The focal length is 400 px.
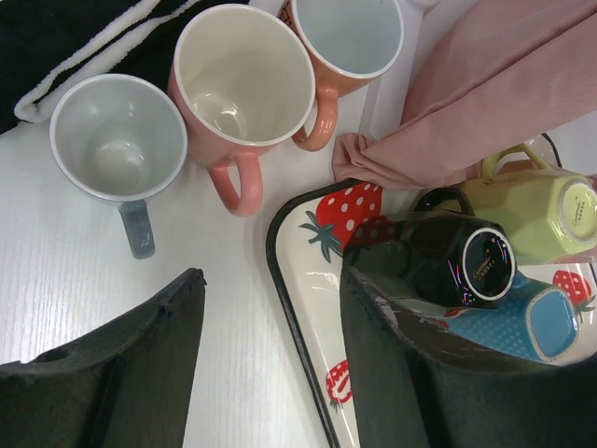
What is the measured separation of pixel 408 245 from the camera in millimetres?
285

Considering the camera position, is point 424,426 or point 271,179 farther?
point 271,179

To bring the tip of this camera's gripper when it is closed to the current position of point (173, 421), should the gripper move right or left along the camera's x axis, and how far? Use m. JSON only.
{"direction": "left", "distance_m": 0.021}

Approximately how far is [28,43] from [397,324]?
0.243 meters

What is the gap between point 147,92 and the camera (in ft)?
0.713

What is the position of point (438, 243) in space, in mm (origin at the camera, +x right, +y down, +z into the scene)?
(90, 12, 265)

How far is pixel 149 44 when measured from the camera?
0.252m

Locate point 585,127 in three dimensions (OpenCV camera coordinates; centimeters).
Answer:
(34.3, -11.6, 50.0)

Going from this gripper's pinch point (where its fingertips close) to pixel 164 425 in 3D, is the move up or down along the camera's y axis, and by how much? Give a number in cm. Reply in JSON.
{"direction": "down", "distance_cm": 2.8}

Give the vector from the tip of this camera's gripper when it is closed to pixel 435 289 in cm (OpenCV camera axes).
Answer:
(9.8, 2.3, 11.5)

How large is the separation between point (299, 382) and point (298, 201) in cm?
14.5

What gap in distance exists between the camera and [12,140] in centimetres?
25.8

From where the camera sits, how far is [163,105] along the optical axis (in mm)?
219

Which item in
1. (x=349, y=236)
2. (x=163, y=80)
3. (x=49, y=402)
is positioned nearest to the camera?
(x=49, y=402)

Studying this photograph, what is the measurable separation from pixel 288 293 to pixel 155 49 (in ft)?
0.648

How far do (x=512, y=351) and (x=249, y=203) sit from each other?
216mm

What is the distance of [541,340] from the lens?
289 mm

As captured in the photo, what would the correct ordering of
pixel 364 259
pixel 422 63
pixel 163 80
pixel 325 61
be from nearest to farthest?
pixel 325 61 < pixel 163 80 < pixel 364 259 < pixel 422 63

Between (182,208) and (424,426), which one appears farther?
(182,208)

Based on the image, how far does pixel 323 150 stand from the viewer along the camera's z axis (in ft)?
1.154

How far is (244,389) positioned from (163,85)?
0.760 ft

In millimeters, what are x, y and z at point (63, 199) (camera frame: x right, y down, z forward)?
(-161, -17, 267)

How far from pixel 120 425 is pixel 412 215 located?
0.281 metres

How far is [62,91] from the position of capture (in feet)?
0.748

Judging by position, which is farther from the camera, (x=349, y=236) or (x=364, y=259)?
(x=349, y=236)

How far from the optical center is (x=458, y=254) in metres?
0.255

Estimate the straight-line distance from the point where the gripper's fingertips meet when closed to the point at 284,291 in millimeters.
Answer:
163
